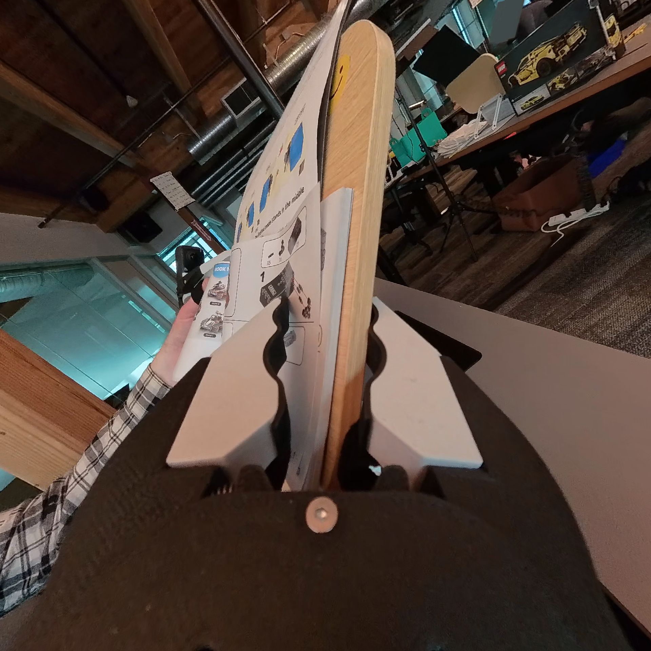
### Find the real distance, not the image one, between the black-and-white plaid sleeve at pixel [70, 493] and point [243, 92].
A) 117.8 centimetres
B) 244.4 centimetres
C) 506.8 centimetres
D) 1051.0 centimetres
C

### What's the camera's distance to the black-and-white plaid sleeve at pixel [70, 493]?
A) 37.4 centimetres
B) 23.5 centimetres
A

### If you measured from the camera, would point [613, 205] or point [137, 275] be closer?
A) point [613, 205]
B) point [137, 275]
A

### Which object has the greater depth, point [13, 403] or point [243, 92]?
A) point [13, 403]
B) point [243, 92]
B

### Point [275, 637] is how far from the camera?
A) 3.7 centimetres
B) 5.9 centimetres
A

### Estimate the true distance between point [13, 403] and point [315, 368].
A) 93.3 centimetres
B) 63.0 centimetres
A

